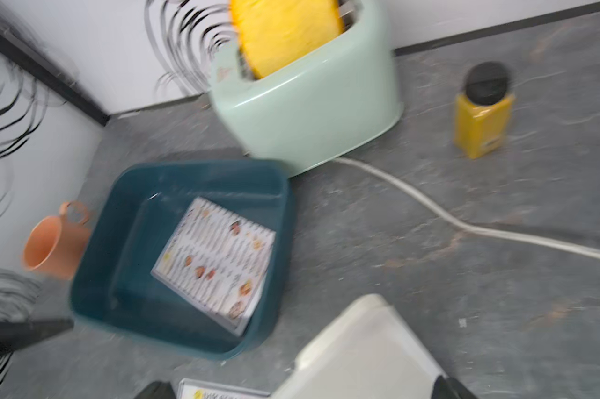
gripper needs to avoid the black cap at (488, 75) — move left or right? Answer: left
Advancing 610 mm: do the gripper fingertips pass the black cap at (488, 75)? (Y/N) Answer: Y.
